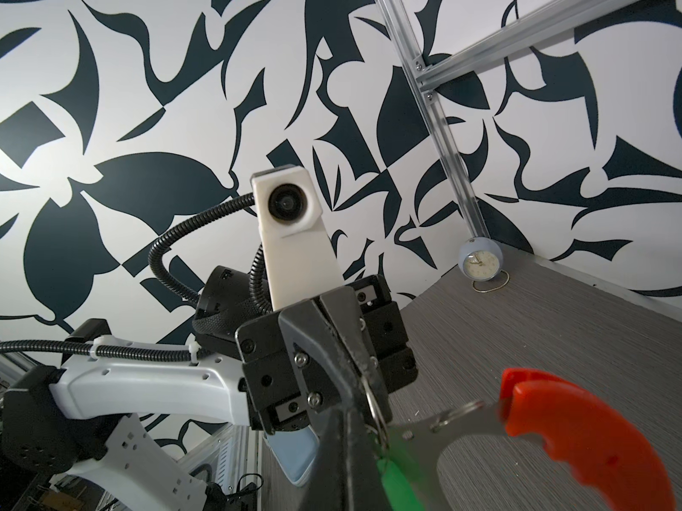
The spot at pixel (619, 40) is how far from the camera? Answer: 12.4 in.
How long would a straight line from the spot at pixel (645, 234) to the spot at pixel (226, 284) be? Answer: It's about 22.2 in.
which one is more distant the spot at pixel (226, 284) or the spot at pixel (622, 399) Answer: The spot at pixel (622, 399) is farther.
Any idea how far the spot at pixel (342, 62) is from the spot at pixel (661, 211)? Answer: Around 22.8 in, point to point.
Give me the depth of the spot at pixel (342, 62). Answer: It's about 23.6 in away.
